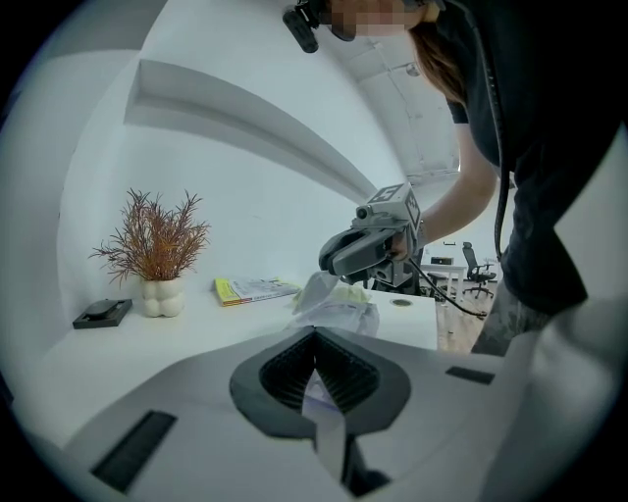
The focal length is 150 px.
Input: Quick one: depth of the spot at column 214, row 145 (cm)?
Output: Roughly 42.8 cm.
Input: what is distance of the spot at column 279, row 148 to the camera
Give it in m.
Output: Roughly 0.648 m.
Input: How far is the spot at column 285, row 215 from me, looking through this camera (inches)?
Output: Roughly 27.5 in.
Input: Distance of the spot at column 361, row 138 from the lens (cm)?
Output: Roughly 106.8 cm.
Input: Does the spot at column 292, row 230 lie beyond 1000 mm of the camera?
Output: No.
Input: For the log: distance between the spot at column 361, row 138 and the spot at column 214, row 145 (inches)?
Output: Roughly 46.5 in.
